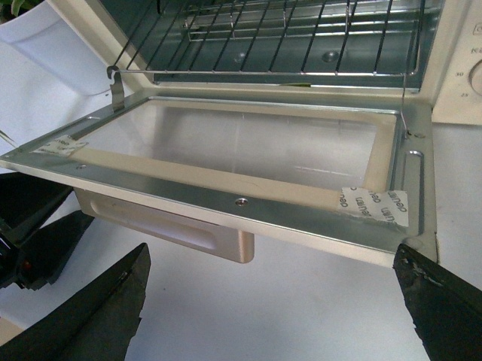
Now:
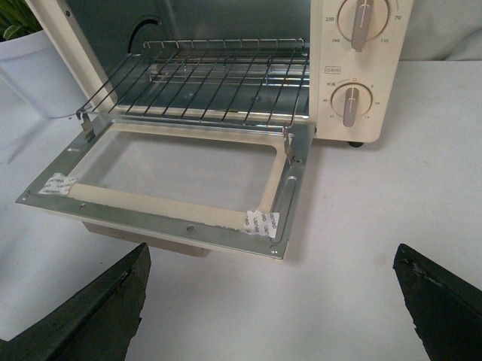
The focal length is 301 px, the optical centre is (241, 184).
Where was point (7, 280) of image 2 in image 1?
hidden
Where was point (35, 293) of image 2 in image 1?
hidden
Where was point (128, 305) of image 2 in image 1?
on the gripper
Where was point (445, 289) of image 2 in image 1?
on the gripper
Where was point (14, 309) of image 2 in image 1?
hidden
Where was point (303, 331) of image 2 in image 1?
out of view
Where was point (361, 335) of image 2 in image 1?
out of view
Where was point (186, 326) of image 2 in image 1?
out of view
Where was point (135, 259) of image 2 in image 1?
on the gripper
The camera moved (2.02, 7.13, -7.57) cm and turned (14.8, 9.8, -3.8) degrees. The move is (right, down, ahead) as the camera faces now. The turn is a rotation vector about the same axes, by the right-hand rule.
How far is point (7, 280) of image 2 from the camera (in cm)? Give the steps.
Same point in image 1: hidden, so can't triangulate
Depth by eye ~ 29.9 cm
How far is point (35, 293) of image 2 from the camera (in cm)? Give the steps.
Same point in image 1: hidden, so can't triangulate
Depth by eye ~ 28.4 cm
